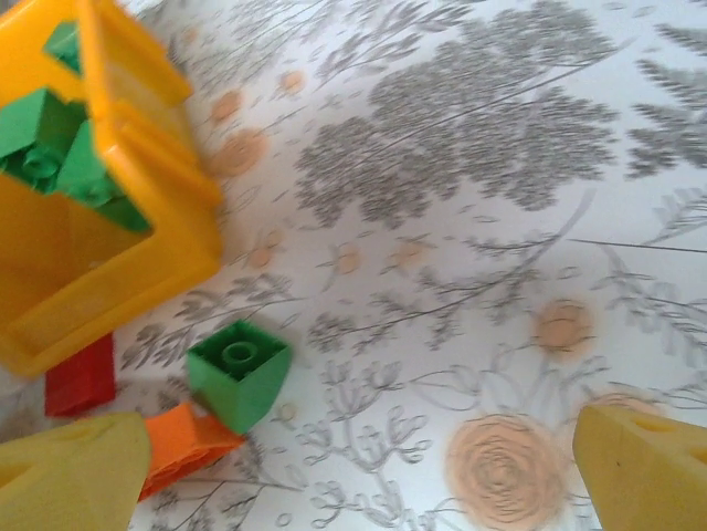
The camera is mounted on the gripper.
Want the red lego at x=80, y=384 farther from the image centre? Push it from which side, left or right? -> right
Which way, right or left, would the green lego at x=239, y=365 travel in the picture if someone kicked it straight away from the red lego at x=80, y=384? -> right
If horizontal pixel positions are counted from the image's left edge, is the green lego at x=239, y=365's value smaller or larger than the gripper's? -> smaller
